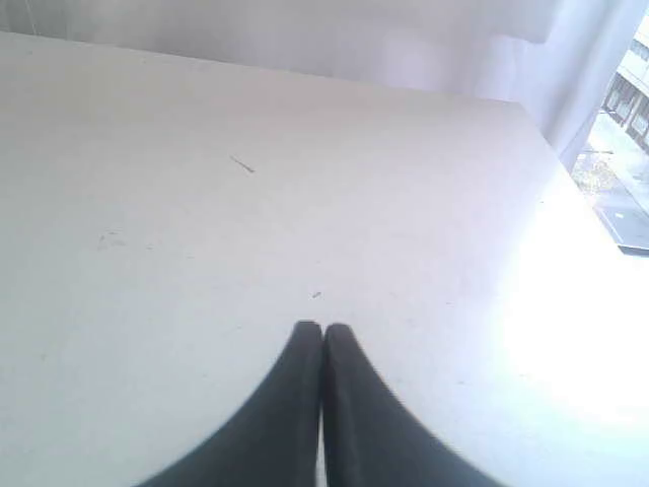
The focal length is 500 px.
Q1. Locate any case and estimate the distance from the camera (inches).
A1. Not found.

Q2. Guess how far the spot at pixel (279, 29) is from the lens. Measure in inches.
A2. 26.0 in.

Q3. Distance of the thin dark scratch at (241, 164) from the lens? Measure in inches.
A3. 18.3 in.

